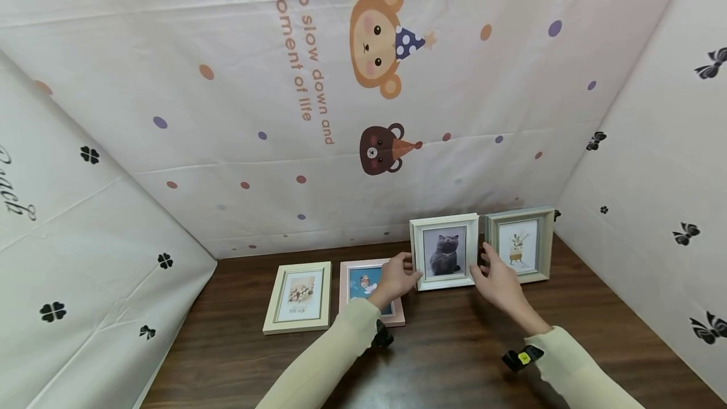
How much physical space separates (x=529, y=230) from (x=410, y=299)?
0.324 metres

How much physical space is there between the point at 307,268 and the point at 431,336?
351mm

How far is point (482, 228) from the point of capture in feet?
1.915

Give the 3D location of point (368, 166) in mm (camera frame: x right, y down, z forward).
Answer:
(13, -82, 535)

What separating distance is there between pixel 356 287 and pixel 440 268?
21.1cm

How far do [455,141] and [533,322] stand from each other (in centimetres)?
37.5

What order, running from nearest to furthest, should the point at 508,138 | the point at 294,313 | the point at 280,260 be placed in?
1. the point at 508,138
2. the point at 294,313
3. the point at 280,260

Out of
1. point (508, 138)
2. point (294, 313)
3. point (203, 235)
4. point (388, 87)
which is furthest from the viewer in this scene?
point (203, 235)

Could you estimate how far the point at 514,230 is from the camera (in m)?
0.593

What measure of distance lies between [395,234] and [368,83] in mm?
454

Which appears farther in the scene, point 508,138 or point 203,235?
point 203,235

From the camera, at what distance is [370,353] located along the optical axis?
539 millimetres

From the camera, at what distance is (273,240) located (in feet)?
2.348

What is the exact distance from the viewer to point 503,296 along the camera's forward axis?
0.446m

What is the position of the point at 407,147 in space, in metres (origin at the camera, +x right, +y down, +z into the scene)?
(0.088, -0.121, 0.520)

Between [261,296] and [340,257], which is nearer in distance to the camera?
[261,296]

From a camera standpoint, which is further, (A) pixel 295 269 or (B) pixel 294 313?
(A) pixel 295 269

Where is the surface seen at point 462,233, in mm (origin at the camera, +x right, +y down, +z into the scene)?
(224, 77, 592)

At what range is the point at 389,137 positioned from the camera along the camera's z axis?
1.623ft

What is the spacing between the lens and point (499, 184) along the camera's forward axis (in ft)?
2.077

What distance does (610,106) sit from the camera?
0.538m

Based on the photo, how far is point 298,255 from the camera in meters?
0.771

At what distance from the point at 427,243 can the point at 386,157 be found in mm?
240
